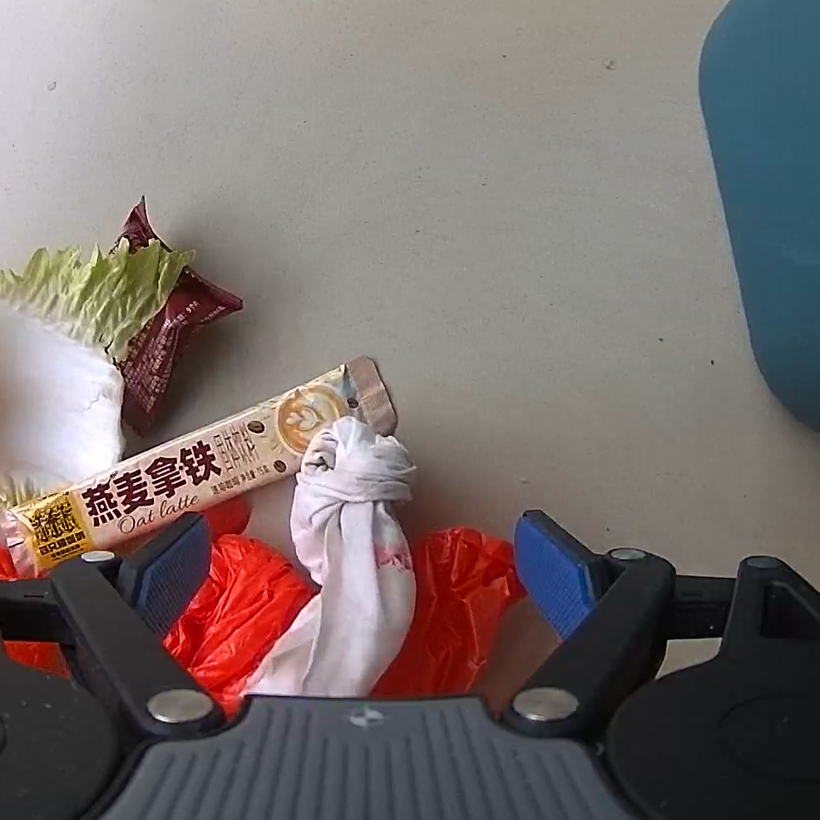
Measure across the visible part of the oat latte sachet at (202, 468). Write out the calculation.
Actual size ~ 2.6 cm
Endpoints: (187, 434), (217, 502)
Size in the image = sqrt((217 - 187)**2 + (502 - 434)**2) = 74 px
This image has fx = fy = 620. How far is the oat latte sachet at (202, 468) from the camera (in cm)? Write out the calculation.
Depth = focal length * actual size / size in the image = 620 * 2.6 / 74 = 21.8 cm
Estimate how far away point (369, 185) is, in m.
0.230
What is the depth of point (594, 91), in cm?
23.2
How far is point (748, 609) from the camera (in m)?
0.073
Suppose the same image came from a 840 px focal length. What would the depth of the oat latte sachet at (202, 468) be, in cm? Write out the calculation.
Depth = focal length * actual size / size in the image = 840 * 2.6 / 74 = 29.5 cm
